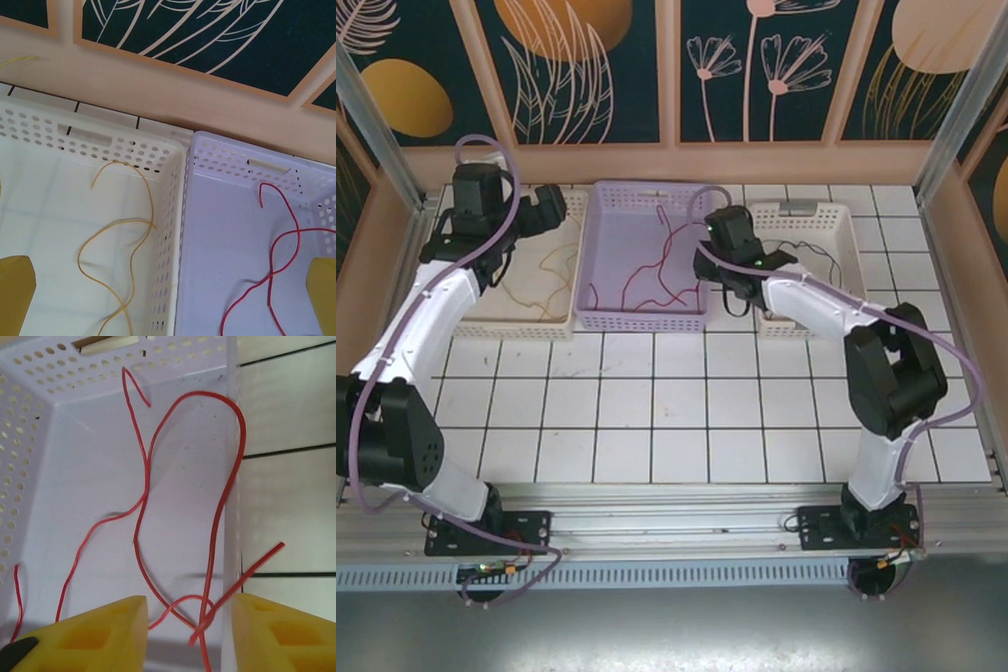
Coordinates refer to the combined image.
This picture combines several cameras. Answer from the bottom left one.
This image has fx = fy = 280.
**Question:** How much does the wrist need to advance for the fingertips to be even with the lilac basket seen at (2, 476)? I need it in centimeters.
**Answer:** 18.5 cm.

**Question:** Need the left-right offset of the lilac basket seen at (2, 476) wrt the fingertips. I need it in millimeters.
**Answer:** Left by 180 mm.

